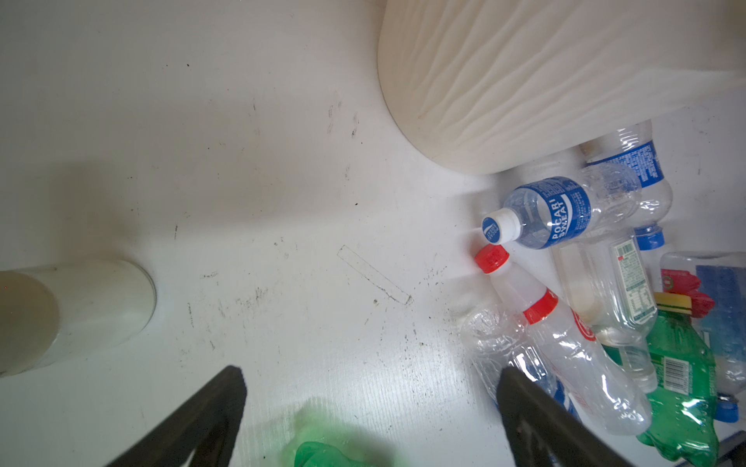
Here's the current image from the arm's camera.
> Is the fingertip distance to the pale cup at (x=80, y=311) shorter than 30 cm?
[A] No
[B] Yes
[B]
